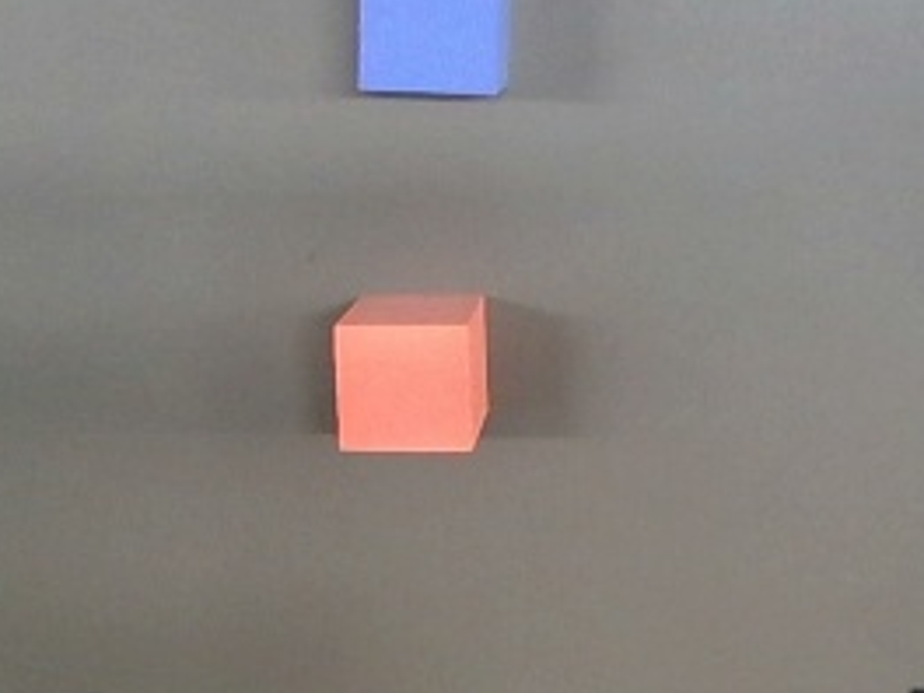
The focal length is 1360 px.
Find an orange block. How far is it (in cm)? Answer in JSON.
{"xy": [407, 348], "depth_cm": 61.4}
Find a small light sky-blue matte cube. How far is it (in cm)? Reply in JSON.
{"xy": [432, 8], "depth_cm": 58.2}
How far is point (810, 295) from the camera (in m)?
0.66
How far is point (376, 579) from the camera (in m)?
0.70
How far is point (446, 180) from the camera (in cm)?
65.9
